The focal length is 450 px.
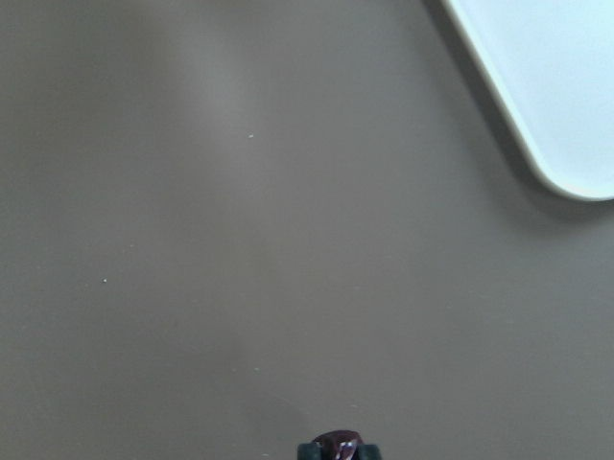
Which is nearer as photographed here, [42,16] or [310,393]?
[310,393]

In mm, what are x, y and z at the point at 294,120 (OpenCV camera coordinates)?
(-8, -70, 276)

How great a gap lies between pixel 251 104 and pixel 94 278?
14.4 centimetres

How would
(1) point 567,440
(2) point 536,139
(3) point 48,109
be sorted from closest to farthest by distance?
(1) point 567,440 → (2) point 536,139 → (3) point 48,109

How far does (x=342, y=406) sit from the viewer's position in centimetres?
24.4

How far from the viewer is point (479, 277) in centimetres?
24.9

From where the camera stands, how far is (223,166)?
0.275 m

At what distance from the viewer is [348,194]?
26.4cm

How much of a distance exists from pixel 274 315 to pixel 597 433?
0.593 ft

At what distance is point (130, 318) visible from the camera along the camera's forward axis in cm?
26.3

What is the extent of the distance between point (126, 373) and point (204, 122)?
158 mm

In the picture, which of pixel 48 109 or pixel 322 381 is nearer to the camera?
pixel 322 381

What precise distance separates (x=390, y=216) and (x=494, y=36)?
12.9 cm

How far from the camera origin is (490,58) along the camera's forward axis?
269mm

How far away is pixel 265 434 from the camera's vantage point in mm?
244

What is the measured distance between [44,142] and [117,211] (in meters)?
0.072

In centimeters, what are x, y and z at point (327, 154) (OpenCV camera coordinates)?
(1.2, -4.7, 27.0)

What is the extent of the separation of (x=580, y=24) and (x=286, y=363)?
0.268 m

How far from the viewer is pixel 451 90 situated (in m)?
0.269

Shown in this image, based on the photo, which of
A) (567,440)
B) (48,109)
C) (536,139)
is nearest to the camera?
(567,440)

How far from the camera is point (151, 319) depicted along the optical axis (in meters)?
0.262

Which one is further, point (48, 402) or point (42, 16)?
point (42, 16)

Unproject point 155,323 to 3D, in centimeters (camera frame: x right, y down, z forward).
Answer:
(-8.9, 5.3, 26.1)
